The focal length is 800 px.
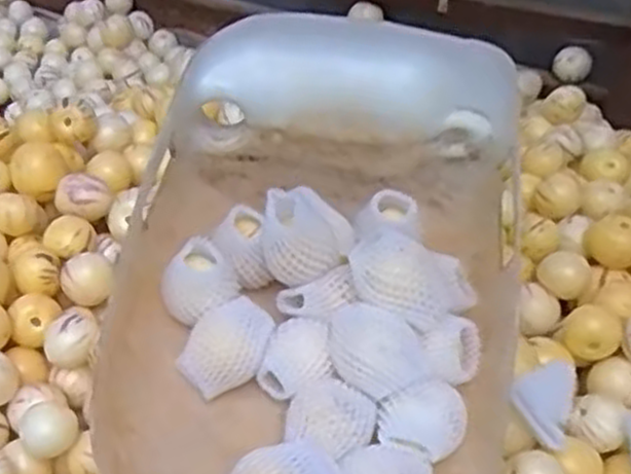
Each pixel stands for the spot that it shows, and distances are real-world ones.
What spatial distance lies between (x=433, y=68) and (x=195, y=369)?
1.168ft

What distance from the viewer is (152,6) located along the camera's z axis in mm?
1621

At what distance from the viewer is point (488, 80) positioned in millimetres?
792

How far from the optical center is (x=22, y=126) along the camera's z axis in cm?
98.8

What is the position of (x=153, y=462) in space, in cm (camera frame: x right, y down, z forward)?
(-14.3, 19.9, 68.7)

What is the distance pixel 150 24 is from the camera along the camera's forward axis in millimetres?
1636

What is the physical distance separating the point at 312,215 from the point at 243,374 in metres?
0.16

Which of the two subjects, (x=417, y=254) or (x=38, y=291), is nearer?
(x=417, y=254)

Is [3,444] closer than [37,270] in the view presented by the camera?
Yes

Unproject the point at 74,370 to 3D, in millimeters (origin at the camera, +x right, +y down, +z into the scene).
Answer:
(-245, 136, 785)

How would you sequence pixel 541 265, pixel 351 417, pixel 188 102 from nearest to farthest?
pixel 351 417
pixel 188 102
pixel 541 265

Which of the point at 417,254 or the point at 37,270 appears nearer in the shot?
the point at 417,254

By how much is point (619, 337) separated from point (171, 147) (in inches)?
19.42

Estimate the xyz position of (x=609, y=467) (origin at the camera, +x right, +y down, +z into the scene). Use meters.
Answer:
(0.278, 0.222, 0.812)

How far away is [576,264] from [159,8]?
40.70 inches

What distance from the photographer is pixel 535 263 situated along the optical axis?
0.98 m

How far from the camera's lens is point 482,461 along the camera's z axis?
69.3cm

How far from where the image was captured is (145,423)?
2.327 ft

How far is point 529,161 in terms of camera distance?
111.1 centimetres

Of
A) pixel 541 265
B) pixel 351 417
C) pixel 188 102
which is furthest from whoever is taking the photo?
pixel 541 265

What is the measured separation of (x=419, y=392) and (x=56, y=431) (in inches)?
12.84

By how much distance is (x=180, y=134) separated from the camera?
797mm

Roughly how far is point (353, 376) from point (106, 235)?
0.39m
